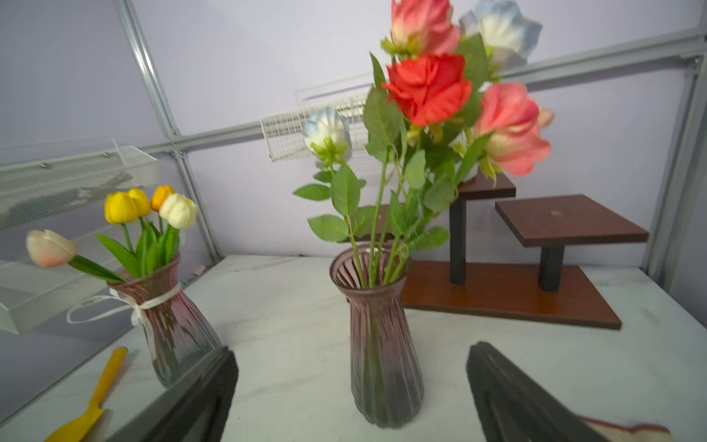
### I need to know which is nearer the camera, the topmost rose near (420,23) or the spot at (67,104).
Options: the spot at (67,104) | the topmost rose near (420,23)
the topmost rose near (420,23)

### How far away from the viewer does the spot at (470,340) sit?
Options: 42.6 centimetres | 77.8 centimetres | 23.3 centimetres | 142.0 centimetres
42.6 centimetres

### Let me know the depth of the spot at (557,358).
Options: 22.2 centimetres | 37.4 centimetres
37.4 centimetres

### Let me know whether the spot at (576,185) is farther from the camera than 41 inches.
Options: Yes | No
No

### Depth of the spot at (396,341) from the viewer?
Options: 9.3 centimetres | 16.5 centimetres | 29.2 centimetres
29.2 centimetres

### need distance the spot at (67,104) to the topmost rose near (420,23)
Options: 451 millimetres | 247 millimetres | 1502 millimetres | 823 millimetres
823 millimetres

